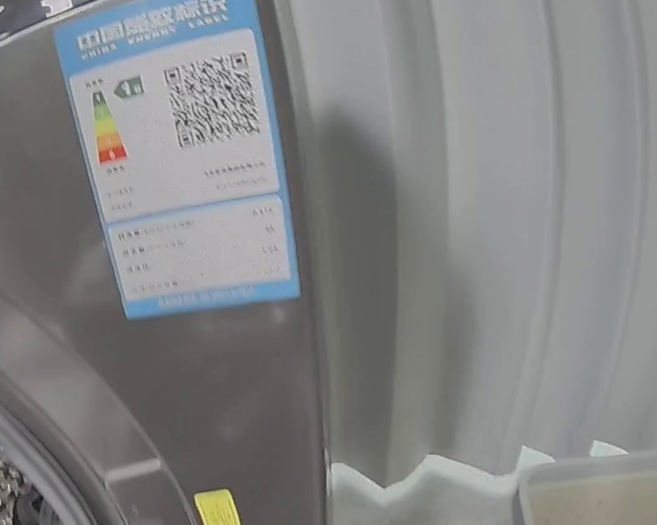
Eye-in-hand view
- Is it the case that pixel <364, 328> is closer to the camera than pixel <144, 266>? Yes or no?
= no
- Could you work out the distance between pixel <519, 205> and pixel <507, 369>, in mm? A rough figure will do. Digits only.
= 292
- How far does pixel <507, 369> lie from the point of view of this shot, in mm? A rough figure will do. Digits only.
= 815
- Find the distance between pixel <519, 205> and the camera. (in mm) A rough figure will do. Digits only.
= 748
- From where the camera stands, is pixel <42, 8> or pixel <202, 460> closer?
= pixel <42, 8>
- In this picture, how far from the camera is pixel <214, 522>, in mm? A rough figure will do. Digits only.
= 186
